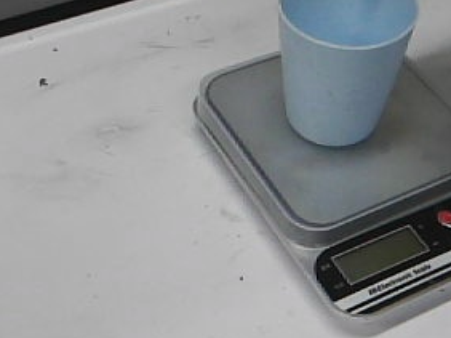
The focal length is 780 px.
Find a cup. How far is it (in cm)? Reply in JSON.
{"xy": [347, 13], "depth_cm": 45.4}
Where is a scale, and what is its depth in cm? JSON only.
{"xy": [397, 221], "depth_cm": 45.6}
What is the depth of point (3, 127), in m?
0.52
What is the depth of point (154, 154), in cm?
51.1
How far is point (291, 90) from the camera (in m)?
0.45
